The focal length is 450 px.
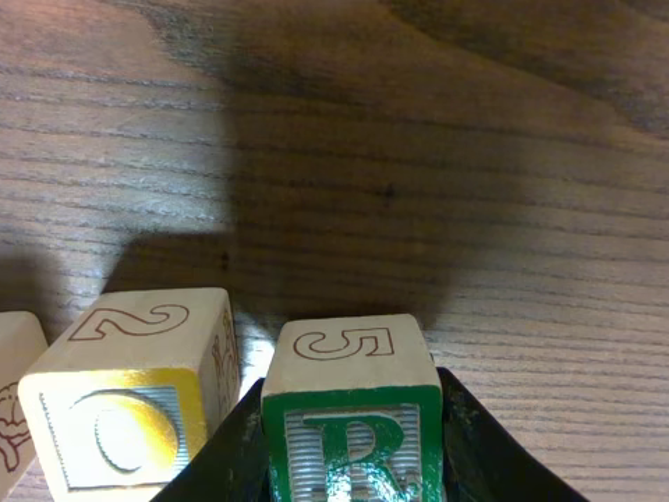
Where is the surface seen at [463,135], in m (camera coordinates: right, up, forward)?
(0.027, 0.024, 0.092)

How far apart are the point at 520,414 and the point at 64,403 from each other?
0.10 m

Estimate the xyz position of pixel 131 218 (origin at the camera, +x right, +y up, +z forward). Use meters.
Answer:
(-0.042, 0.007, 0.095)

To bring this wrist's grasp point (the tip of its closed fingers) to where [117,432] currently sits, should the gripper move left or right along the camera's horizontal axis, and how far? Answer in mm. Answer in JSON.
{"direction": "left", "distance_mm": 39}

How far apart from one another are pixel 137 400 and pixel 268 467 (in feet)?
0.08

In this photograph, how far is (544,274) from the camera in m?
0.10

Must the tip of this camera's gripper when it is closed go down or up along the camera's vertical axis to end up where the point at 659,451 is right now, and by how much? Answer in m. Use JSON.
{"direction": "down", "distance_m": 0.022}

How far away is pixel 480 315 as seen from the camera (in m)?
0.11

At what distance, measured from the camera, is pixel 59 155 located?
9.0cm

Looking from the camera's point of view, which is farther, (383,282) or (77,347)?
(383,282)

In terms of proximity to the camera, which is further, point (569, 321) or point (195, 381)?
point (569, 321)

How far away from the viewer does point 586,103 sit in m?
0.09

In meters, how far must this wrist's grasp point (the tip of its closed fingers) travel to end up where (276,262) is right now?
0.04

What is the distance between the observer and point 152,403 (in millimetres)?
78

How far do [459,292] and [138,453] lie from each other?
0.07 m

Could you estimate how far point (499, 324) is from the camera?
4.24 inches

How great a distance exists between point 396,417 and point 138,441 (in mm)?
45

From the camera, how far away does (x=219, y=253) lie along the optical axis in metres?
0.10

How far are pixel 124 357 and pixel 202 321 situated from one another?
1.6cm

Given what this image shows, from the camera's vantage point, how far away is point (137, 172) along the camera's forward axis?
0.09 metres

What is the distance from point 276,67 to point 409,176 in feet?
0.11

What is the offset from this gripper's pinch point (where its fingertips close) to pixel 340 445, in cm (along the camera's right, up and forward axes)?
(0.0, 0.2, -1.9)

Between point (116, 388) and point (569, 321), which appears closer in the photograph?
point (116, 388)

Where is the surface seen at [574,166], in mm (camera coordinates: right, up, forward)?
(52, 18, 95)

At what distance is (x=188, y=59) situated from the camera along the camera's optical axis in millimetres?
85
